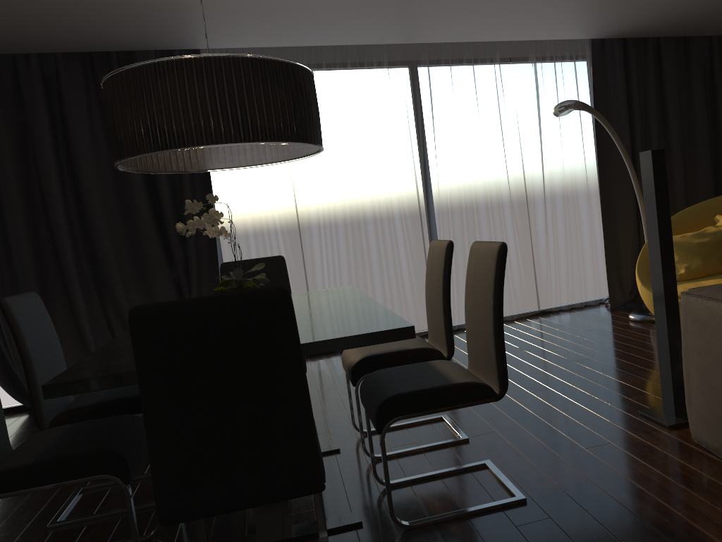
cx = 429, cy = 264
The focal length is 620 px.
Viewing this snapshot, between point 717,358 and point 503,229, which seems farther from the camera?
point 503,229

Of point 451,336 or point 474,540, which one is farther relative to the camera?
point 451,336

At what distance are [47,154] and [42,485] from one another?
327 cm

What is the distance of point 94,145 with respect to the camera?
4.59 metres

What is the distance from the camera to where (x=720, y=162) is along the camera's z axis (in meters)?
6.32

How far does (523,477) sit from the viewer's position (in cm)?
251

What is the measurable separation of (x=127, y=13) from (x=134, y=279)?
1.97 metres

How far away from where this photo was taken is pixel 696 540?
1915 millimetres

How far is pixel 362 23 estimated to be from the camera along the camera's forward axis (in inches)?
174

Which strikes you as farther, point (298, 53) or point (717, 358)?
point (298, 53)

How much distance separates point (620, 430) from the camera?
288 cm

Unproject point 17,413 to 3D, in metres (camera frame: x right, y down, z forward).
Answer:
(-3.05, 1.10, 4.60)

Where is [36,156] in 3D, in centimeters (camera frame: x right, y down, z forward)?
(-278, -77, 439)

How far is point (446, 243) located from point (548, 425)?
103 cm

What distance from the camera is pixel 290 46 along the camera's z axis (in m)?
5.20

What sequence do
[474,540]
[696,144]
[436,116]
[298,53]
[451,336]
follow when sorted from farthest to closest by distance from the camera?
[696,144]
[436,116]
[298,53]
[451,336]
[474,540]

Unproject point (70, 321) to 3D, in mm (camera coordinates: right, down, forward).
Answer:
(-2617, 413, 4528)

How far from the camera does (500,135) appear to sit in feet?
19.1

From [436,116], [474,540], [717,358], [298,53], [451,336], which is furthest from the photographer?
[436,116]

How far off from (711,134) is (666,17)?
64.9 inches

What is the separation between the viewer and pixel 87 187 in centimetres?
453

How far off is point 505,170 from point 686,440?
359 centimetres

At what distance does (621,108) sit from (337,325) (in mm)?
4618
